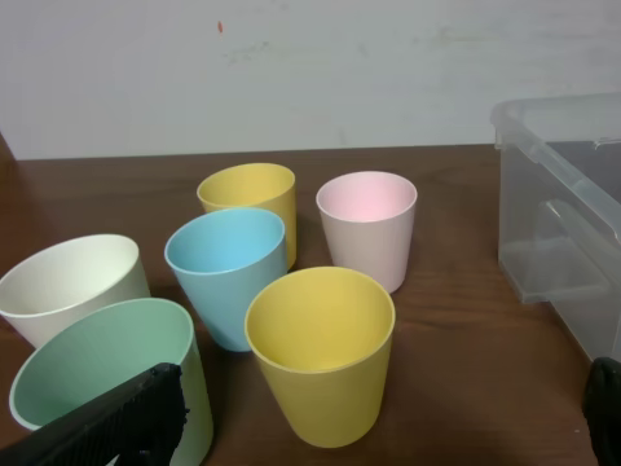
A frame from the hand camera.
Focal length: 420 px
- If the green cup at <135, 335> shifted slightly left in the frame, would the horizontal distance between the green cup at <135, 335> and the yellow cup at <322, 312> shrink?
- No.
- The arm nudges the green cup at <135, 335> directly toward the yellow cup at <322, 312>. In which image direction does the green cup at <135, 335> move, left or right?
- Right.
